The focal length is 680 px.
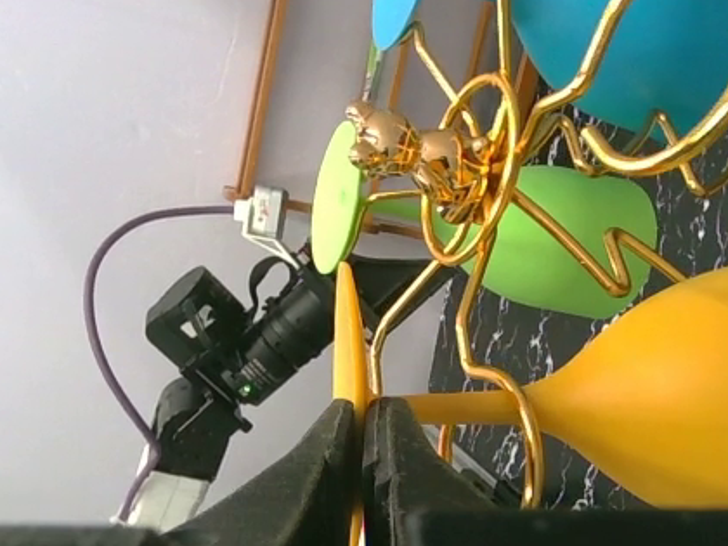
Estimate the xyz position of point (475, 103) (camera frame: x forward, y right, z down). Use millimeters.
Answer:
(926, 150, -226)

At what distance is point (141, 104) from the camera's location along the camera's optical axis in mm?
843

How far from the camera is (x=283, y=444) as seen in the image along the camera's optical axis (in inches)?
37.68

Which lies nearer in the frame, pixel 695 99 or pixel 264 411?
pixel 695 99

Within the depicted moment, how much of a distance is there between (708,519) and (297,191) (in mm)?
886

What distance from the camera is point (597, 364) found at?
0.174 metres

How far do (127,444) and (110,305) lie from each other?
0.189 m

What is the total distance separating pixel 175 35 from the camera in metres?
0.841

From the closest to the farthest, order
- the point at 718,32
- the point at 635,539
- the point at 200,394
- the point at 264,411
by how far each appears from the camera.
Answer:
the point at 635,539
the point at 718,32
the point at 200,394
the point at 264,411

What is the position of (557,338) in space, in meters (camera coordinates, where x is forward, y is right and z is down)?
(0.666, 0.192, 0.066)

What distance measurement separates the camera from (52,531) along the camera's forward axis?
0.034 meters

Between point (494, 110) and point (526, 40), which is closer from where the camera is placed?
point (526, 40)

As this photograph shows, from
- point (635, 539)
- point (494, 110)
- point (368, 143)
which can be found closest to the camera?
point (635, 539)

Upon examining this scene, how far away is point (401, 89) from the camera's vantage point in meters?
0.862

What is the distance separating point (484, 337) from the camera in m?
0.808

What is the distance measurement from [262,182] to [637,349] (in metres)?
0.759

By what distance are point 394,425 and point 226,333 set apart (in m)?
0.444

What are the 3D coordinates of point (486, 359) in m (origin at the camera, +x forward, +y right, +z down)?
(0.800, 0.145, 0.103)

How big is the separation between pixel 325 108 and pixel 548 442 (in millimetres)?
505

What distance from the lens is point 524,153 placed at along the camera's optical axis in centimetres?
23.0

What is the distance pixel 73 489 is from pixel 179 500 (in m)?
0.404

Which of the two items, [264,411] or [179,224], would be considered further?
[264,411]

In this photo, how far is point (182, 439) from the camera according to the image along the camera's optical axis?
0.558 meters
